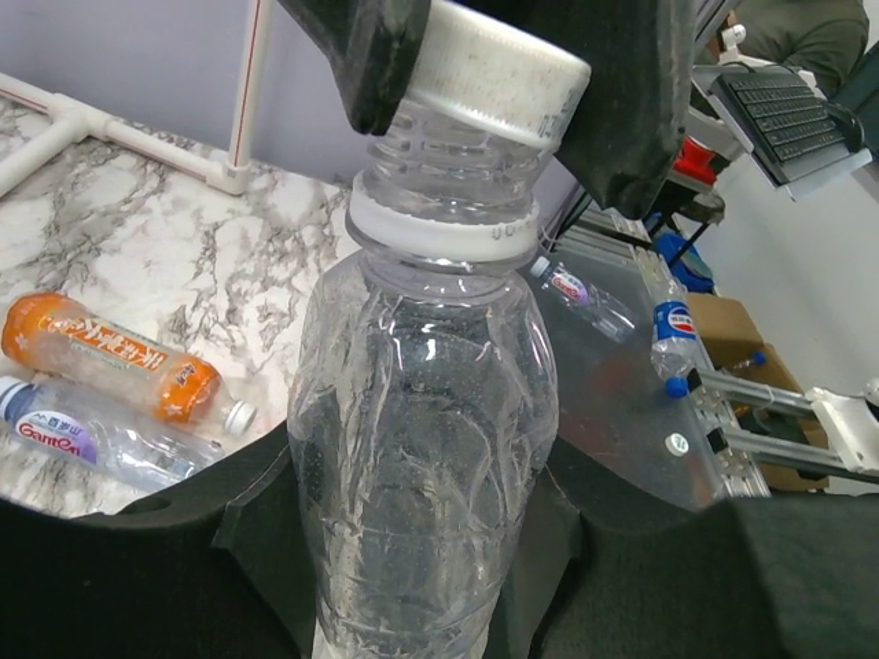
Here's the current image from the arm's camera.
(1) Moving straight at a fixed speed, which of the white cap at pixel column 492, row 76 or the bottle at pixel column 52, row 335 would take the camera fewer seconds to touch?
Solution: The white cap.
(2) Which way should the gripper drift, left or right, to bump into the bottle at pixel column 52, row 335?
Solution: Left.
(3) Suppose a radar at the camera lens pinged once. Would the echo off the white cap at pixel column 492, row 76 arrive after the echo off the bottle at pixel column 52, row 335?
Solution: No.
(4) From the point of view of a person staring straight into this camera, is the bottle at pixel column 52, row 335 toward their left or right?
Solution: Right.
